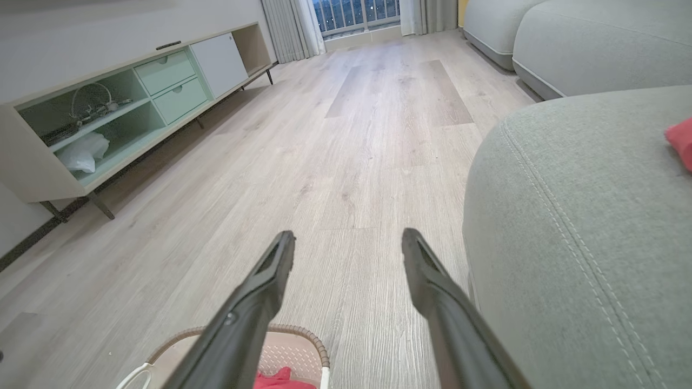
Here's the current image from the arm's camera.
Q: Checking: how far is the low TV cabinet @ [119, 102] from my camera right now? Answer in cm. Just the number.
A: 127.2
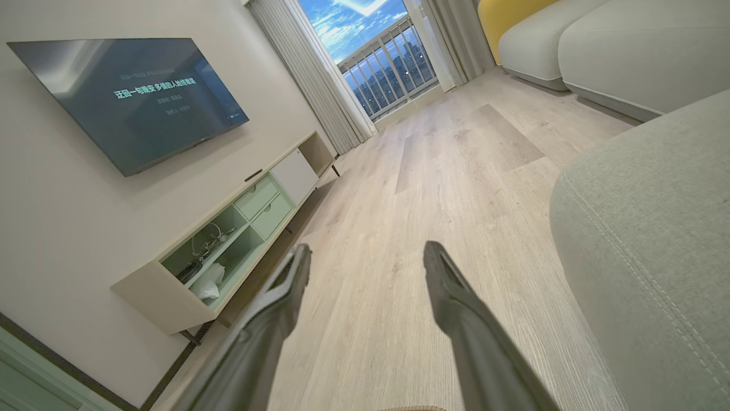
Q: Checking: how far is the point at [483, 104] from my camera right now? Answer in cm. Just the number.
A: 223.1
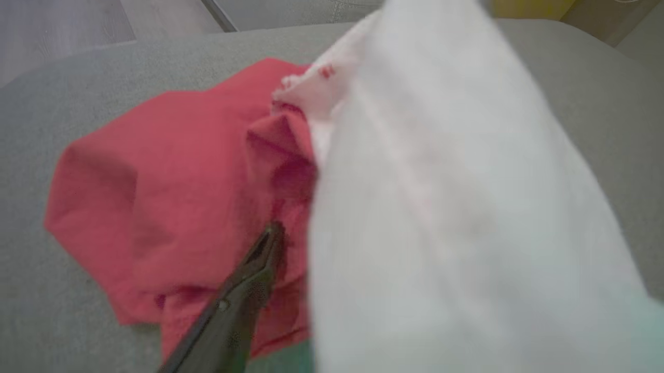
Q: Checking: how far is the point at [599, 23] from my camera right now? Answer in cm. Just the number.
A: 71.4
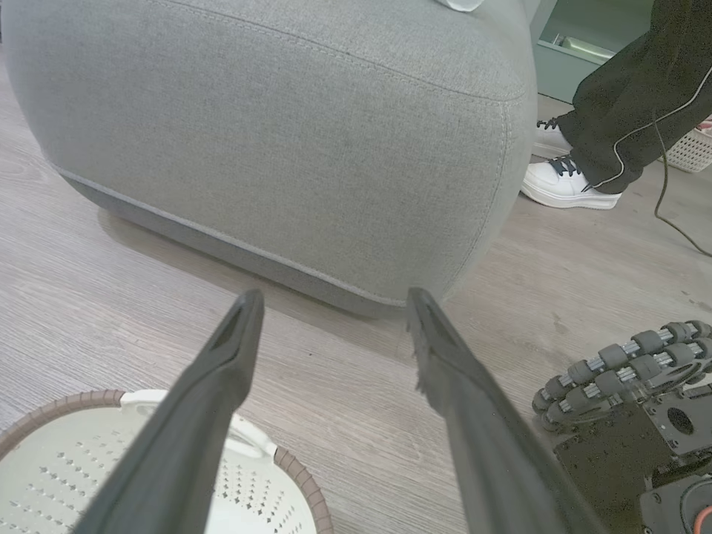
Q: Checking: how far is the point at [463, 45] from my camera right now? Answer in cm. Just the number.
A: 29.8
